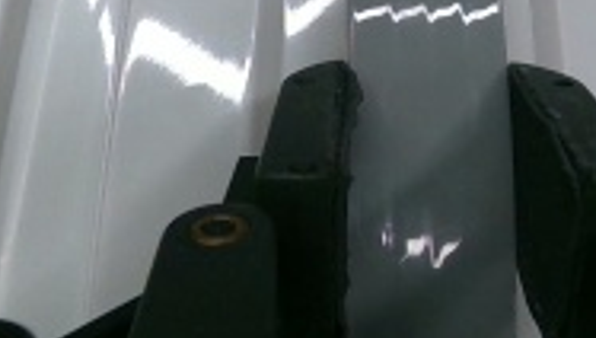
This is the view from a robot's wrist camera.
Prompt: What distance is the lid at pixel (78, 27) from the camera at?
Response: 15.7 centimetres.

Prompt: What's the camera's distance to the surface at (237, 282)?
Response: 6.6 centimetres.

Prompt: Is the grey handle at pixel (419, 122) at a shallower depth than the surface at (546, 212)? Return a boolean.
Response: False

Prompt: Hey, which is nearer the camera, the surface at (74, 224) or the surface at (301, 259)?
Response: The surface at (301, 259).

Prompt: Taking depth into account, what's the distance between the surface at (546, 212) and the lid at pixel (78, 27)?
Response: 11.4 centimetres.

Prompt: which one is more distant the surface at (310, 161) or the surface at (7, 269)
Response: The surface at (7, 269).

